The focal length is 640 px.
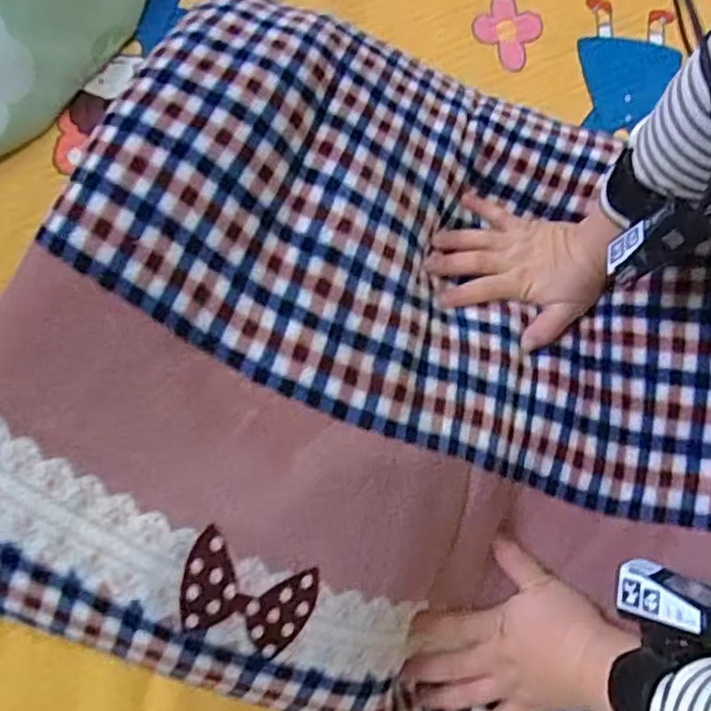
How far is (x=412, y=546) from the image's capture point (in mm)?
431

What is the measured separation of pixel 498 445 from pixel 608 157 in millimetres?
275

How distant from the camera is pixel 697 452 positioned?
1.406 ft

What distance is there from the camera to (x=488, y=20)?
2.371ft

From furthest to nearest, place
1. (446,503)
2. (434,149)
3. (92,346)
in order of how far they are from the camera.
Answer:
(434,149)
(446,503)
(92,346)

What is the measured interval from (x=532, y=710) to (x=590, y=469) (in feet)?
0.575

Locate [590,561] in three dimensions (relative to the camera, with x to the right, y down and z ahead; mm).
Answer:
(171, 147, 456)

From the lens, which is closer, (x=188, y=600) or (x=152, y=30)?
(x=188, y=600)

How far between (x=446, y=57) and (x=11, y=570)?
2.125ft

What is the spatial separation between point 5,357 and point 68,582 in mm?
137

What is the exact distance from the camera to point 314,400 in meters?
0.415

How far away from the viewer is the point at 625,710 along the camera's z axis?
354 mm

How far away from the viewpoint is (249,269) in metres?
0.423

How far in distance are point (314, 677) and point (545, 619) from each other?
0.522 feet

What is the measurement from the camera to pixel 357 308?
432 millimetres

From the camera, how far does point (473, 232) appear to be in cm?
51.0

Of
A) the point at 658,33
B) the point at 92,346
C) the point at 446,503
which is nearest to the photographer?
the point at 92,346

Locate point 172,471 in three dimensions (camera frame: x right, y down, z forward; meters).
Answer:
(-0.107, 0.069, 0.401)

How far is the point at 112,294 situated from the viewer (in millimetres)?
397

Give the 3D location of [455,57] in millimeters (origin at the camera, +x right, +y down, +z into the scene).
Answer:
(120, -348, 722)

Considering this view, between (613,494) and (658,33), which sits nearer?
(613,494)

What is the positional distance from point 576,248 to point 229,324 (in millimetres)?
275

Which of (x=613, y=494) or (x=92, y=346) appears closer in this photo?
(x=92, y=346)
